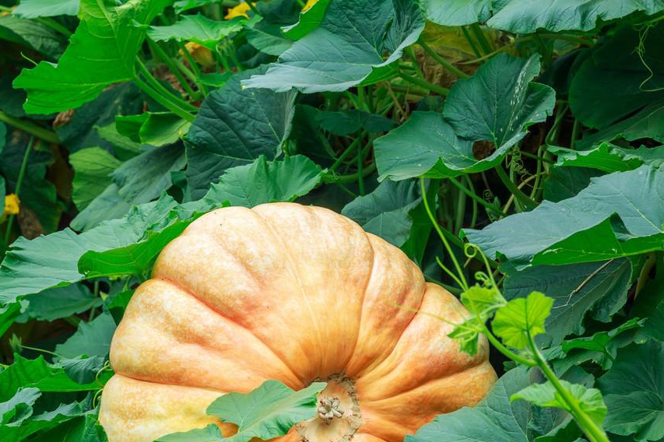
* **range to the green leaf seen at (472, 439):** 1.52 m
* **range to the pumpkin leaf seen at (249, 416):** 1.49 m
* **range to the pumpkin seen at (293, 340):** 1.60 m
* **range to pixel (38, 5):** 2.18 m
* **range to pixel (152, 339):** 1.64 m
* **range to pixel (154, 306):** 1.66 m
